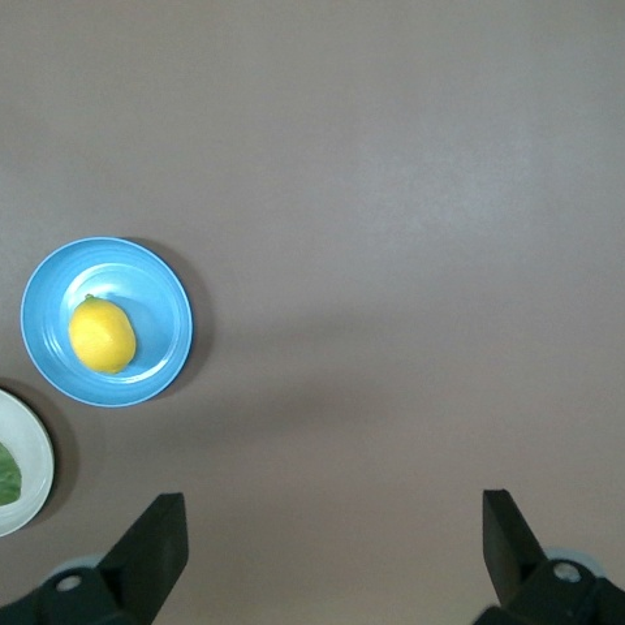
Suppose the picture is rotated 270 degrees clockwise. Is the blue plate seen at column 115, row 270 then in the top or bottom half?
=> Bottom.
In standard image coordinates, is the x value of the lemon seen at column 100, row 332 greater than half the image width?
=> No.
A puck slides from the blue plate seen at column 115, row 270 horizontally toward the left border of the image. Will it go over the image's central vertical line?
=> No.
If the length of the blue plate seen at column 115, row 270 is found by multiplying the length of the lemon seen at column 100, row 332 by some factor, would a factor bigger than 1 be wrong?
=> No.
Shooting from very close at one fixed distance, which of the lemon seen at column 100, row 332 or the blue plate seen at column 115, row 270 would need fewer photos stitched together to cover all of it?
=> The lemon.
